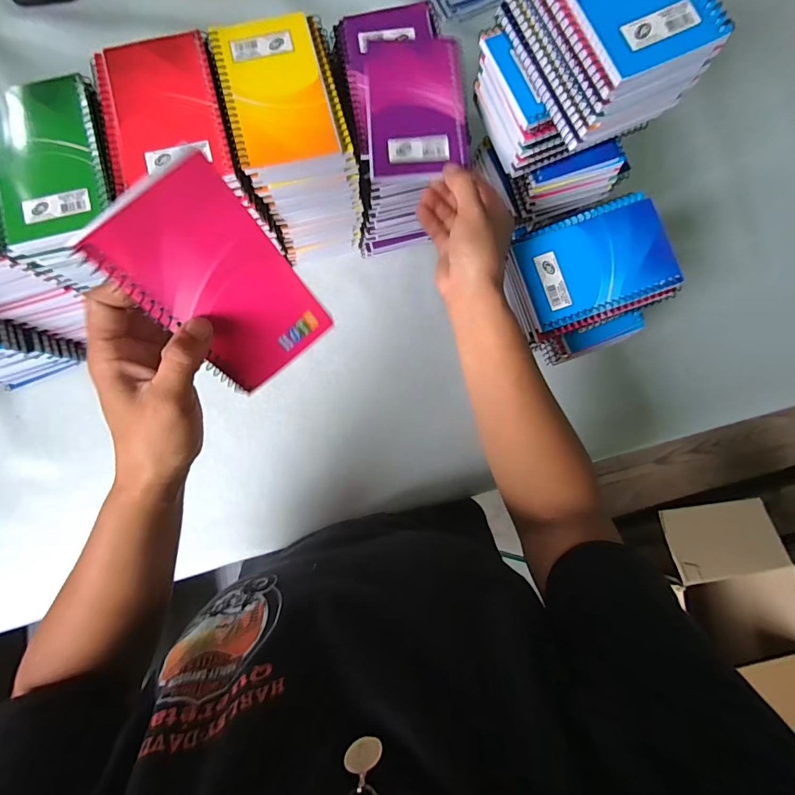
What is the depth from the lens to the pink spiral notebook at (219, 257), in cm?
25.9
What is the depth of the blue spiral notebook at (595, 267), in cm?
37.6
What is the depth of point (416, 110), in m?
0.362
